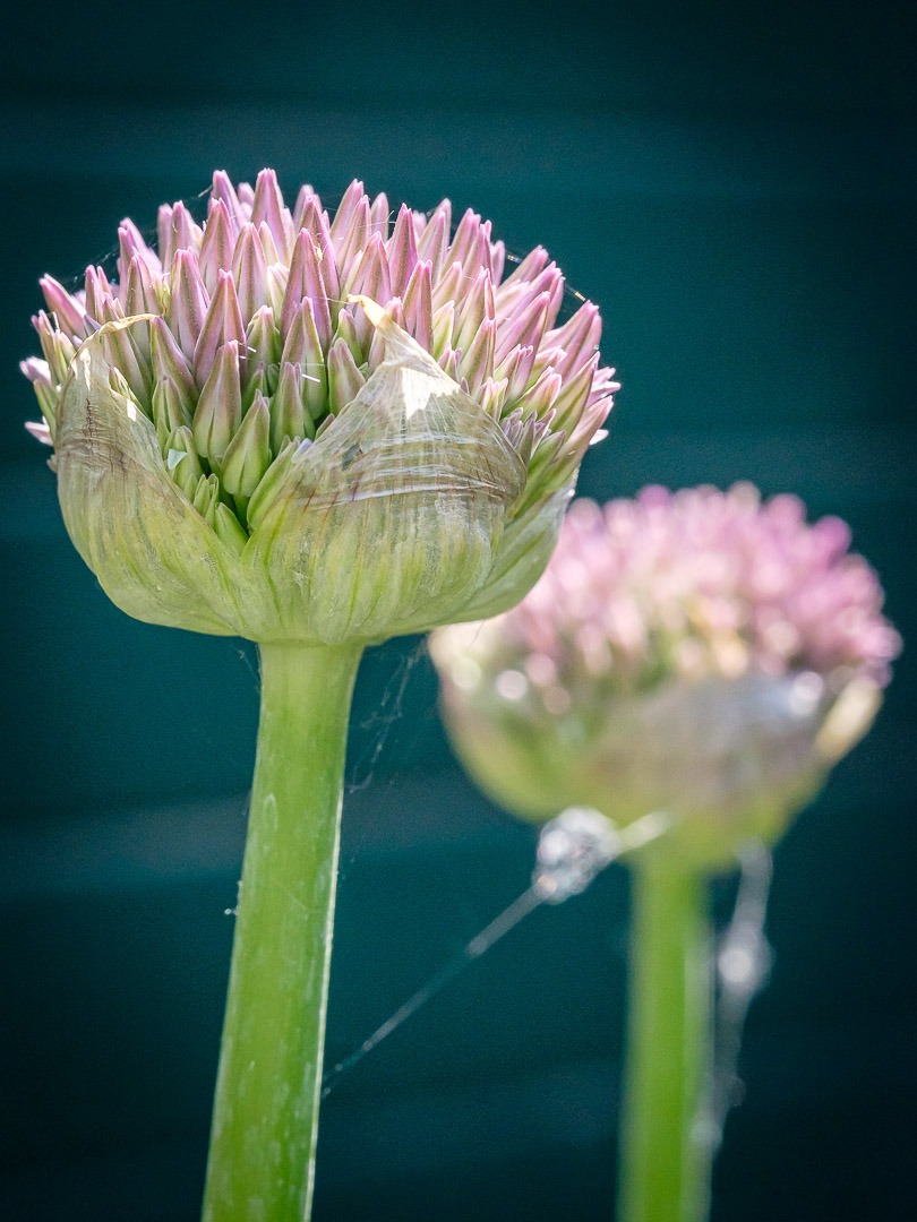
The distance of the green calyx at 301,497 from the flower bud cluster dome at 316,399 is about 1.0 cm.
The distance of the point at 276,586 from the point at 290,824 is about 2.4 cm.
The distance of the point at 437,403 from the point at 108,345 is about 3.2 cm.
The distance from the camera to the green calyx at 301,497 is 17.0 cm.
